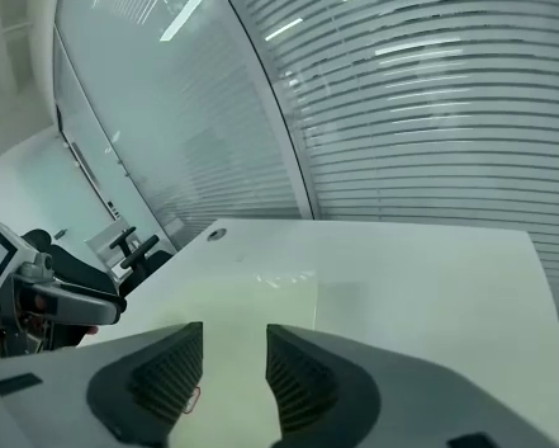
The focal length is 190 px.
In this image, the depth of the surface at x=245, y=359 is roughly 21.7 cm.
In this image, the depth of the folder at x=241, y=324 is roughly 26.9 cm.
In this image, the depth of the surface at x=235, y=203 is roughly 64.3 cm.
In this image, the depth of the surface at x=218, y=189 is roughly 63.6 cm.
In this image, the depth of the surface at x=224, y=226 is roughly 58.1 cm.
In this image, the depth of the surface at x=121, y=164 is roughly 87.7 cm.
